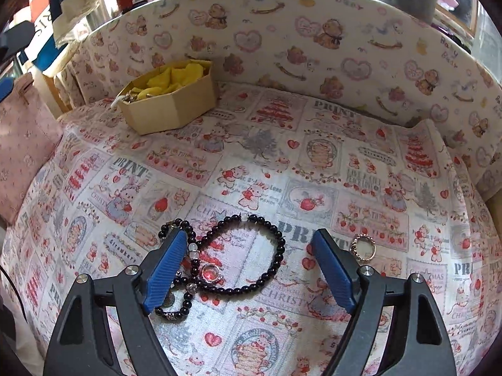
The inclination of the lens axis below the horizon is 58°.
